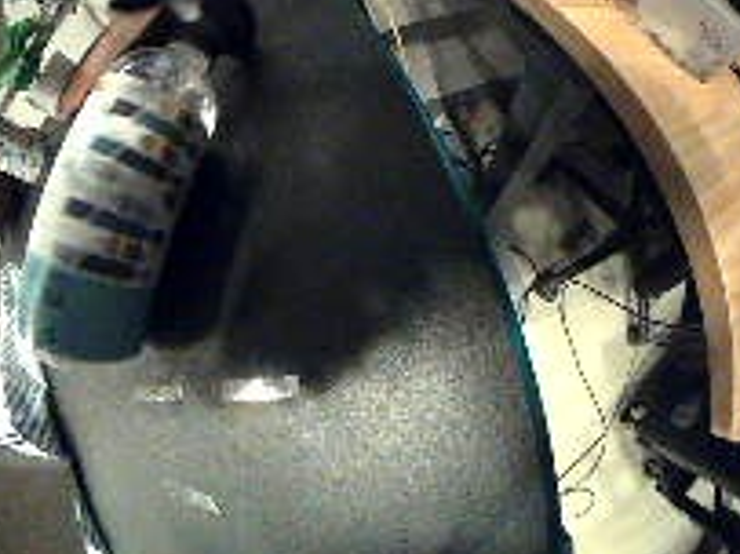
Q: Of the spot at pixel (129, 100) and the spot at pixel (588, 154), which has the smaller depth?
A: spot at pixel (129, 100)
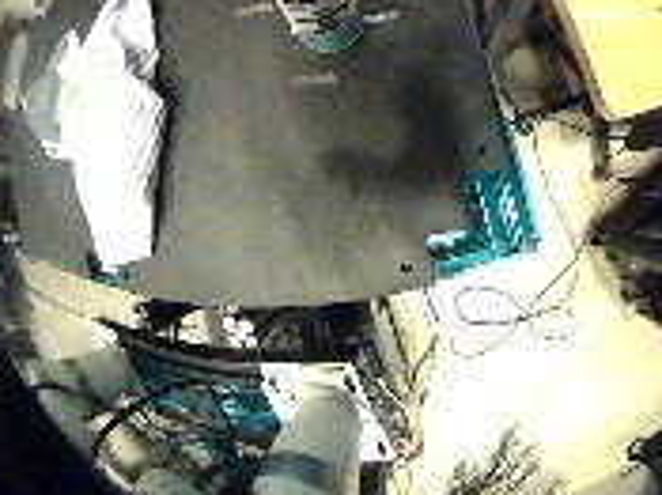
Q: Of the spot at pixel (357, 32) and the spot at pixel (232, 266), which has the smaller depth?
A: spot at pixel (357, 32)
